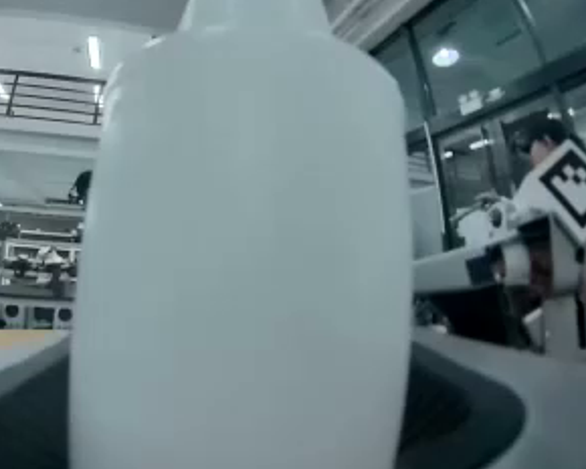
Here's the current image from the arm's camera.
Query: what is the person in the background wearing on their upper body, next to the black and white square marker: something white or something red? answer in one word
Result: white
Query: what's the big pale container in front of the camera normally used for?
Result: it's normally used for holding liquids.
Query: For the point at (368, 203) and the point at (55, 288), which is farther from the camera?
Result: The farther one is the point at (55, 288).
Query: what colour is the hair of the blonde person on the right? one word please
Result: dark
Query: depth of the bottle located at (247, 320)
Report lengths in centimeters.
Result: Close to 6.9 cm.
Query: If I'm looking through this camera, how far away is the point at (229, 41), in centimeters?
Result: 6.7 cm or so.
